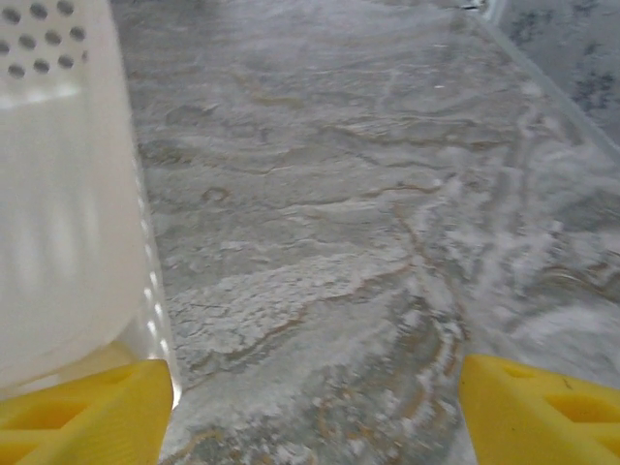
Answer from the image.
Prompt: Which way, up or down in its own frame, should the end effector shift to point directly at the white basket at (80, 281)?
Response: Down.

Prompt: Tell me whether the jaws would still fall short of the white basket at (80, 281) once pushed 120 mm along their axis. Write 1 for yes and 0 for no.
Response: 0

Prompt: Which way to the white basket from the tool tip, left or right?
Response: Left.

